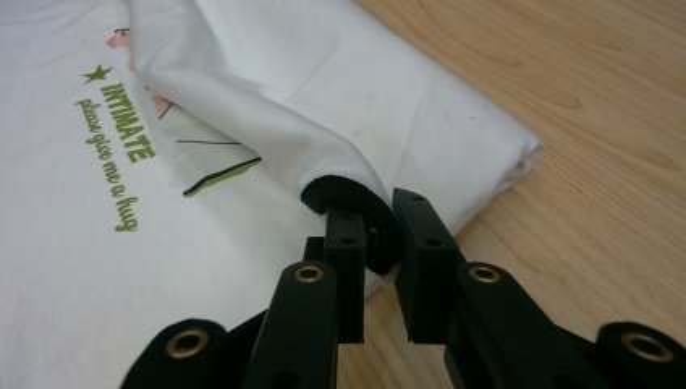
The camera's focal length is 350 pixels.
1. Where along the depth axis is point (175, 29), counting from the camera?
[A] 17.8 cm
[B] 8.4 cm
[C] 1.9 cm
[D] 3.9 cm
A
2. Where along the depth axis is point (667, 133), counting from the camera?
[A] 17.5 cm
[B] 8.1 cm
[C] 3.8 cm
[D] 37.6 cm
A
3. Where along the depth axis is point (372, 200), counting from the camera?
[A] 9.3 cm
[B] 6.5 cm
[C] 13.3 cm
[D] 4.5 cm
A
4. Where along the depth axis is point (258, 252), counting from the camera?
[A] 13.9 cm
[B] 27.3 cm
A
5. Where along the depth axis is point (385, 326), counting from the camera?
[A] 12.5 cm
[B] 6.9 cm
A
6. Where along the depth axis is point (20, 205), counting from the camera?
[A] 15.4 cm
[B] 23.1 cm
A
